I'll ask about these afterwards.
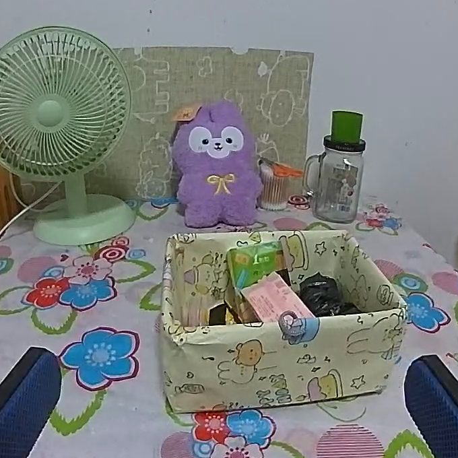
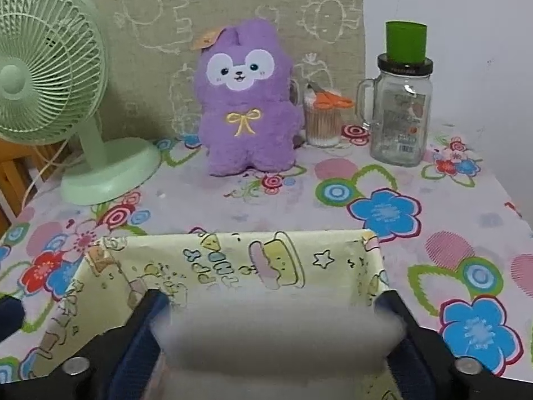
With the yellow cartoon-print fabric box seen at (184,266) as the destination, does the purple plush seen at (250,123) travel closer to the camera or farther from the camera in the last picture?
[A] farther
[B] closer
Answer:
[B] closer
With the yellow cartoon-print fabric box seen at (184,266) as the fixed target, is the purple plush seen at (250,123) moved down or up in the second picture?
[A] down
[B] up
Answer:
[A] down
